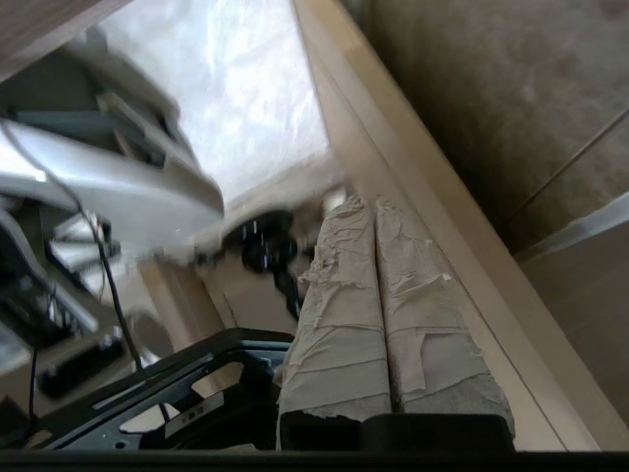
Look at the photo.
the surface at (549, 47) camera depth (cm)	41.1
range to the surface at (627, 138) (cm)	37.2
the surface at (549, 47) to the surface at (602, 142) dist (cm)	10.9
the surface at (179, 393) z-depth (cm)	24.9
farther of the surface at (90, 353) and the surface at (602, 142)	surface at (90, 353)
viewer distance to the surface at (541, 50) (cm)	42.5
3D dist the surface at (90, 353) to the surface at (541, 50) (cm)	70.3
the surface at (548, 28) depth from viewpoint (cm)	39.8
